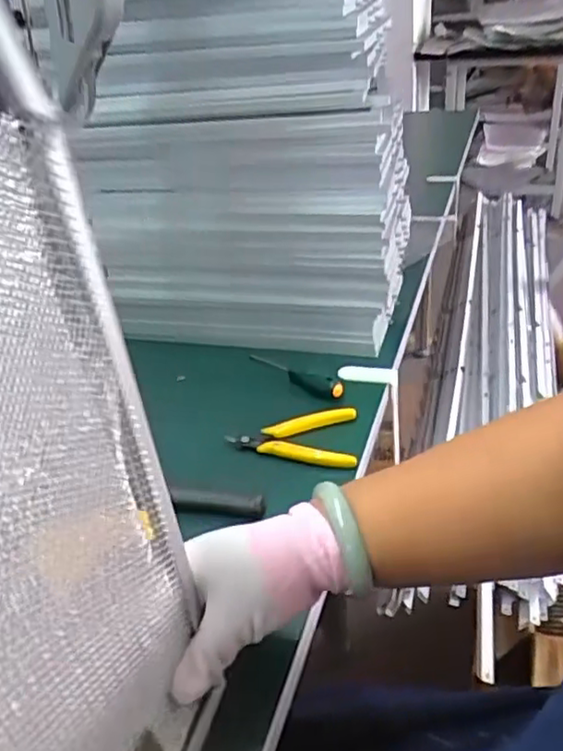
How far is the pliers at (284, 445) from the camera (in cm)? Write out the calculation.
Opposite edges: (225, 438), (357, 465)
Real span parallel to the image plane ≈ 12.6 cm
Apparent span = √((357 - 225)² + (465 - 438)²) = 135 px
Focal length ≈ 650 px
Depth = focal length · real span / apparent span = 650 · 12.6 / 135 = 60.7 cm
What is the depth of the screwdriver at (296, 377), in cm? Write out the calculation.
Opposite edges: (249, 357), (344, 386)
Real span parallel to the image plane ≈ 10.6 cm
Apparent span = √((344 - 249)² + (386 - 357)²) = 99 px
Depth = focal length · real span / apparent span = 650 · 10.6 / 99 = 69.6 cm
